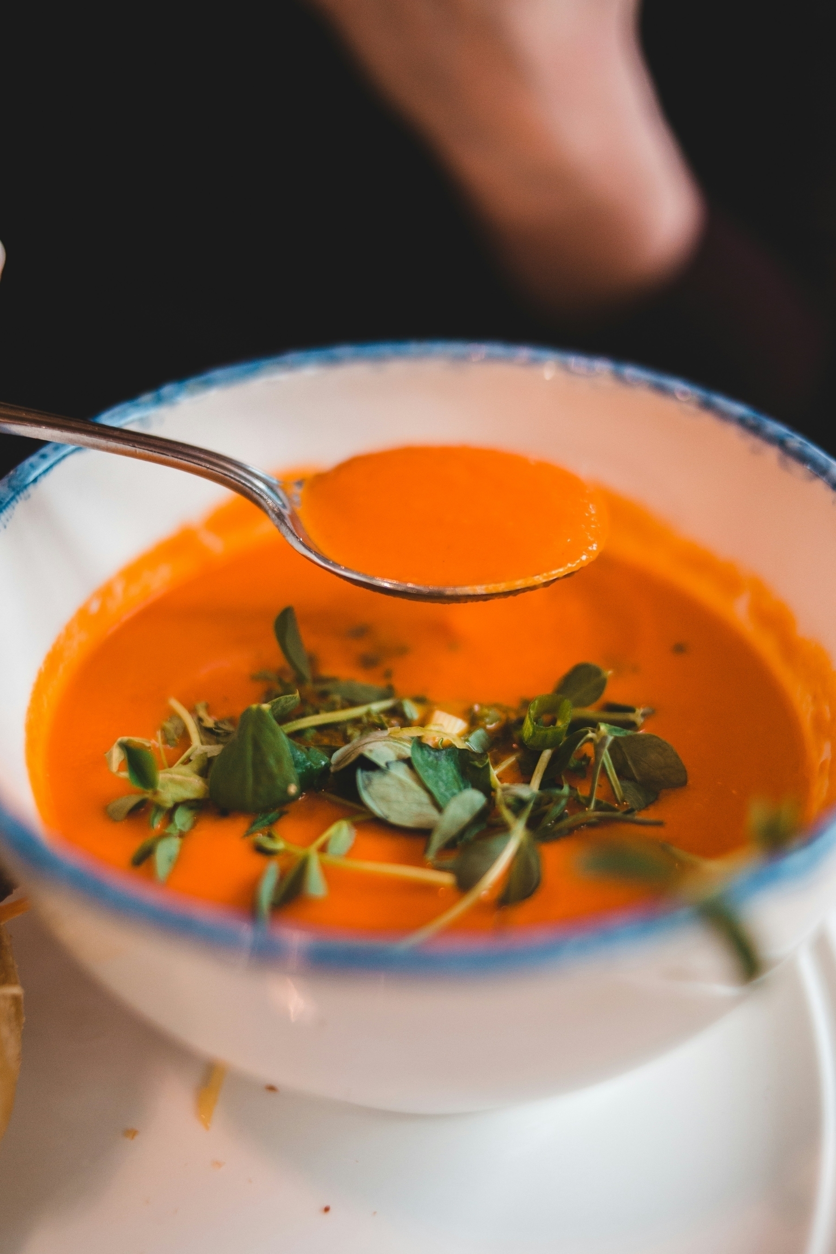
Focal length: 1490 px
does point 76,533 exceed 0.18 m in distance from the camera
=> Yep
How far is the herb stem seen at 475,889 from where the picture was taken? I need it in metres. Reply in plain English.
=> The herb stem seen at 475,889 is at a depth of 0.213 m.
I want the depth gap: how far behind the small green leaf seen at 255,767 is point 390,363? I need it in metres. Reply in plain English.
=> The camera's distance to point 390,363 is greater than its distance to the small green leaf seen at 255,767 by 0.079 m.
Which is nearer to us in this shot, point 763,1069 or point 330,376? Reply in plain English.
=> The nearer to the camera, of point 763,1069 and point 330,376, is point 763,1069.
